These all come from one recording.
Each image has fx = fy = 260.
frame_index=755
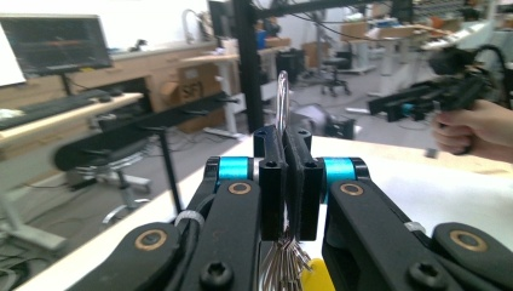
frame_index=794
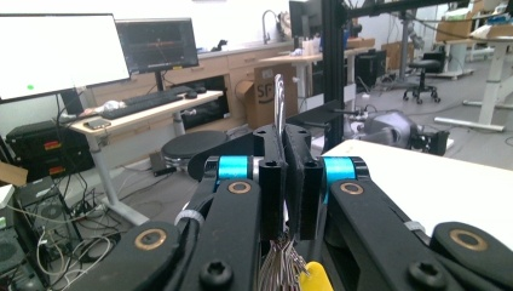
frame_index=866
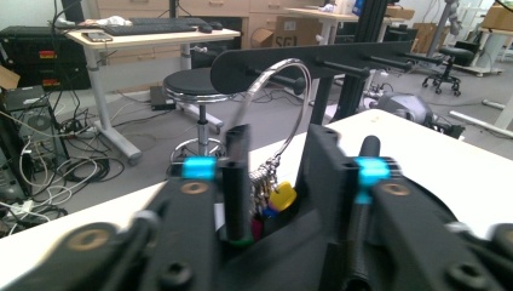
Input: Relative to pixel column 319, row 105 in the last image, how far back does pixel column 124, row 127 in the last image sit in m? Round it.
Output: Roughly 1.5 meters farther from the camera.
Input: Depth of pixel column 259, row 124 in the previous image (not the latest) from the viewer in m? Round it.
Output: Somewhere near 2.7 meters.
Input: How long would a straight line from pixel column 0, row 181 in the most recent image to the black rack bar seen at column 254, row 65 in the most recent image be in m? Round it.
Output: approx 1.4 meters
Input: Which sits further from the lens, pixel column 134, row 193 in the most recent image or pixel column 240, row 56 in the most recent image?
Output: pixel column 134, row 193 in the most recent image
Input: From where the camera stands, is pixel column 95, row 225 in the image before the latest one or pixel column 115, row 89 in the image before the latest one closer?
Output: Pixel column 95, row 225 in the image before the latest one.
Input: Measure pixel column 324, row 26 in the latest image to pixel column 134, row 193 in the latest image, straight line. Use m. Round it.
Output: Straight line: 2.1 meters.
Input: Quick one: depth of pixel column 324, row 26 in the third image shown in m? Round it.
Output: Somewhere near 2.0 meters.
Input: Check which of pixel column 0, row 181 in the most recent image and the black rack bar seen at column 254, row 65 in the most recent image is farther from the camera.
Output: Pixel column 0, row 181 in the most recent image.
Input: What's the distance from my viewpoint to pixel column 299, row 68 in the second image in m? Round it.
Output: The camera is 2.2 meters from pixel column 299, row 68 in the second image.
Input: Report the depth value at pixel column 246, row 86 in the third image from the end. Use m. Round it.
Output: About 1.5 meters.
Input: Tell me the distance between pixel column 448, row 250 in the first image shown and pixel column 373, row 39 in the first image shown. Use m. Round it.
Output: 2.6 meters
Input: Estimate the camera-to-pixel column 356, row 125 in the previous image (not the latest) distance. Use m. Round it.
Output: Close to 2.4 meters.
